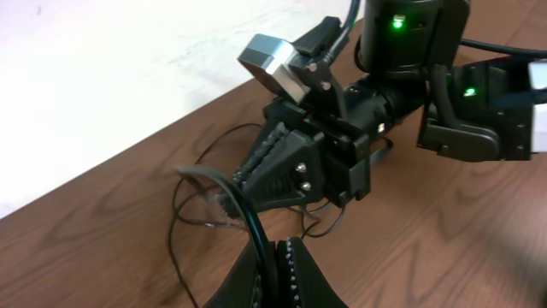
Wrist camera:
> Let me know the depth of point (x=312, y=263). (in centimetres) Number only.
7.2
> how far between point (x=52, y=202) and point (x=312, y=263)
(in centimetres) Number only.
62.0
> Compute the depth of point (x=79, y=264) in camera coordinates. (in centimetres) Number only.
44.9
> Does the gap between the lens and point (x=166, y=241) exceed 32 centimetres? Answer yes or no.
yes
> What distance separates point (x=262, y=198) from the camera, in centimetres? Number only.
21.1
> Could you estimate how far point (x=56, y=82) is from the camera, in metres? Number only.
0.424
